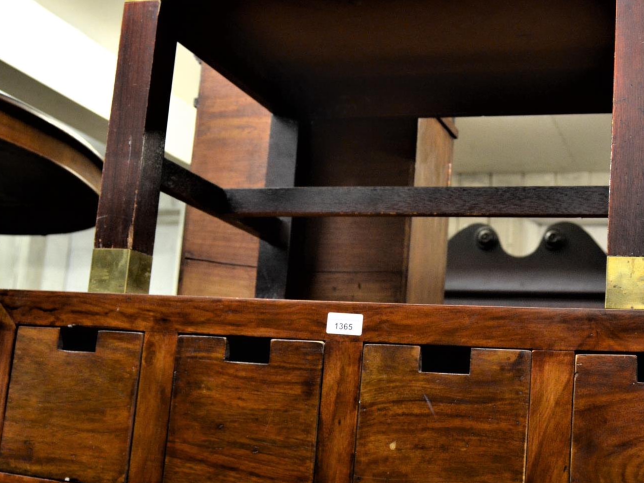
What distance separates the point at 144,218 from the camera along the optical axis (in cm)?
121

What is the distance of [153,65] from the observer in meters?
1.25

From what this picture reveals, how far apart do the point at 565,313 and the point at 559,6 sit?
1.59ft

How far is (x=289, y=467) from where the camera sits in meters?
1.00

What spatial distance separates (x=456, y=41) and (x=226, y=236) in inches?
47.0

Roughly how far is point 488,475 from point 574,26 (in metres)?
0.67

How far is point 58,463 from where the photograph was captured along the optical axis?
3.64ft

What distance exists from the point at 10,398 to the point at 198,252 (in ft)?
4.24

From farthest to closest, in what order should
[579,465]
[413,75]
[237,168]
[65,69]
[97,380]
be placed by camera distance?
[65,69] → [237,168] → [413,75] → [97,380] → [579,465]

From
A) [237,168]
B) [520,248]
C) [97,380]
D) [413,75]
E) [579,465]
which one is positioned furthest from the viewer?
[520,248]

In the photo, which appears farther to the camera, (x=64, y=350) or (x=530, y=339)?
(x=64, y=350)

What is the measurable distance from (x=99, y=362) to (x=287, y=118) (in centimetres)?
89

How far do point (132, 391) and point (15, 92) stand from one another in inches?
161

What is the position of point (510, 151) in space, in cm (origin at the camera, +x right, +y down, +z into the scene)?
(138, -66, 669)

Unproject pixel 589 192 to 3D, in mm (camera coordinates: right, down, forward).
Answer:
(412, -76, 1406)

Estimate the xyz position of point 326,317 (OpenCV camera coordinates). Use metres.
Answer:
(0.01, 0.08, 1.02)

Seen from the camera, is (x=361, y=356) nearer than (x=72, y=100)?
Yes

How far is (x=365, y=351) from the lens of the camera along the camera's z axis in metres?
1.00

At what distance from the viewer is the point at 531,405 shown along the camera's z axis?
915 millimetres

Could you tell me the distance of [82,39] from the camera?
5312 millimetres

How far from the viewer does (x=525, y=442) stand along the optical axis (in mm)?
911

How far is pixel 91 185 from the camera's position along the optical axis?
6.39 ft
